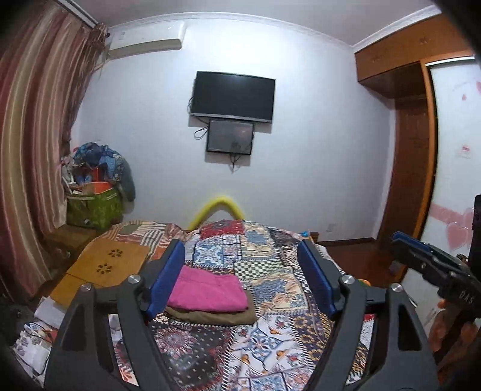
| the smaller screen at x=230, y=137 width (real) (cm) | 39 |
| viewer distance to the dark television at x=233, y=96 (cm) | 147 |
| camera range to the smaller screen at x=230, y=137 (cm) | 156 |
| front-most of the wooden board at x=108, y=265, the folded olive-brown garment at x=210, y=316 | folded olive-brown garment |
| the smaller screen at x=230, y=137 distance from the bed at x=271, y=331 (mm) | 1458 |
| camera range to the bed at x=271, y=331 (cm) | 40 |
